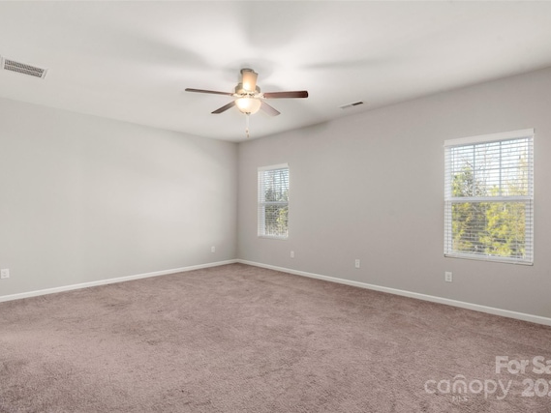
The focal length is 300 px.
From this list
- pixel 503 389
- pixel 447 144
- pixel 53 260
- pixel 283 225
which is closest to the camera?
pixel 503 389

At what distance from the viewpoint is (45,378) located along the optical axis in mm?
2142

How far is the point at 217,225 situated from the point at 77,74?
367 cm

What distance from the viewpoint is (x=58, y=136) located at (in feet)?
14.6

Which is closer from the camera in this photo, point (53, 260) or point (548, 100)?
point (548, 100)

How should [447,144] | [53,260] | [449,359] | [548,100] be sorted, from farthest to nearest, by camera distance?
[53,260] → [447,144] → [548,100] → [449,359]

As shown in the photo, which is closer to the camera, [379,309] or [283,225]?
[379,309]

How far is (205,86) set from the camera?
358cm

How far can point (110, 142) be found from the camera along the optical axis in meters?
4.93

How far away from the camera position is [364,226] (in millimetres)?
4505

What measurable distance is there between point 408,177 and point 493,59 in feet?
5.29

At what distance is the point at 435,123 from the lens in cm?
377

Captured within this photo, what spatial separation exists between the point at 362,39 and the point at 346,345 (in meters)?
2.67

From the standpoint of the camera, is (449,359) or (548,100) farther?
(548,100)

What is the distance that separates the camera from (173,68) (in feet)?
10.2

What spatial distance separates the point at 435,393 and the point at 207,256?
493 centimetres

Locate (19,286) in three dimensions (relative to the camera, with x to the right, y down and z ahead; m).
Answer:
(-3.44, 1.09, 4.14)

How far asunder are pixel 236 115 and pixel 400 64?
255 cm

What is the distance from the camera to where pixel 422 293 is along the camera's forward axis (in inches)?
152

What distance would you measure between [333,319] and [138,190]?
392 cm

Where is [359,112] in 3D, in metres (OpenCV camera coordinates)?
(1.30, -1.44, 4.52)

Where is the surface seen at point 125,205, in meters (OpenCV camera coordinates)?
(-2.51, -0.02, 5.10)

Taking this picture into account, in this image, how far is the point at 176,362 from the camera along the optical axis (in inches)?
92.6
